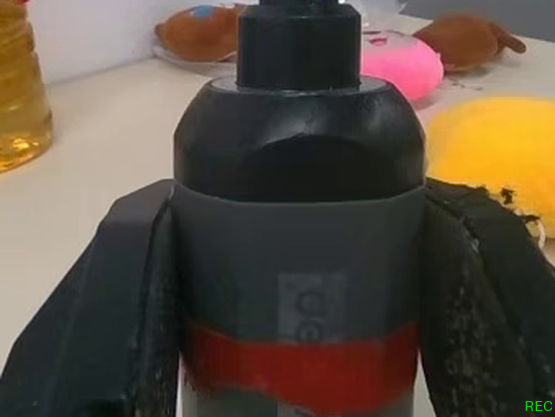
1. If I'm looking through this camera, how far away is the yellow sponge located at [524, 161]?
The camera is 29.5 cm from the yellow sponge located at [524, 161].
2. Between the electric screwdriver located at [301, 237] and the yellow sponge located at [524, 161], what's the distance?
Around 24.3 cm, point to point.
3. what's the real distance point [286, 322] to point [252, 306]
Close to 0.5 cm.
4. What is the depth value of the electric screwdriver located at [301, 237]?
Its depth is about 7.8 cm.
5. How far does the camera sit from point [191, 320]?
That's 8.9 cm.
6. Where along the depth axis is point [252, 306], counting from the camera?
Estimated at 8.2 cm.
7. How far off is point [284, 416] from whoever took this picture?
Point [284, 416] sits about 8.6 cm away.
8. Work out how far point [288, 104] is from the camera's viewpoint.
Looks like 7.8 cm.
